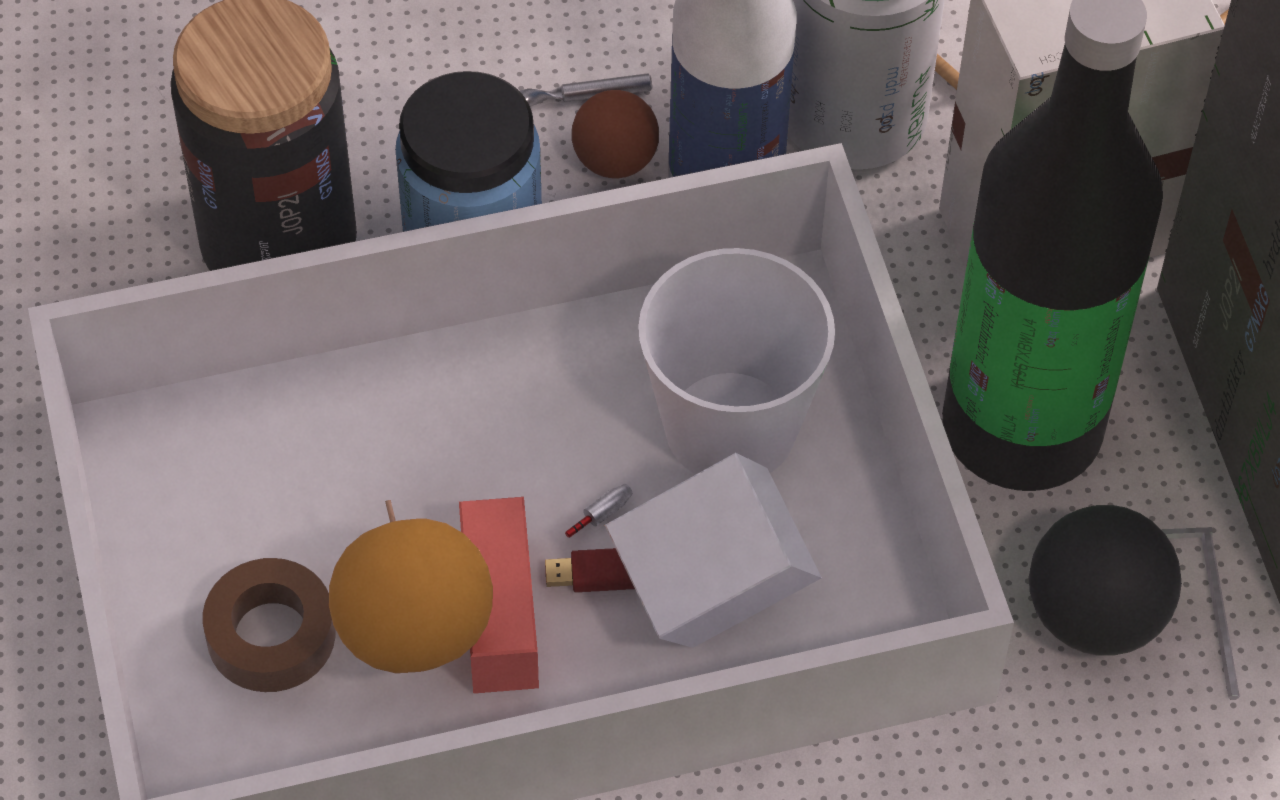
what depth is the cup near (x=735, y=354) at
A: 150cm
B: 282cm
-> A
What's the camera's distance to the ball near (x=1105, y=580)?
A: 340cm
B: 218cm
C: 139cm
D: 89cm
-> C
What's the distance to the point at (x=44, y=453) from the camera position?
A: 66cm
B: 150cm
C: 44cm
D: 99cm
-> B
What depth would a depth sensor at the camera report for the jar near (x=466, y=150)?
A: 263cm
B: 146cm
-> B
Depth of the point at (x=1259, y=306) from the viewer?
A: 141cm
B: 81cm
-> A
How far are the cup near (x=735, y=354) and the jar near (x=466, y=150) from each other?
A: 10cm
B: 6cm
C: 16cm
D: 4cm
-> C
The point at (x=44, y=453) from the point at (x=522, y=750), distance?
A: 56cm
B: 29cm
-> B
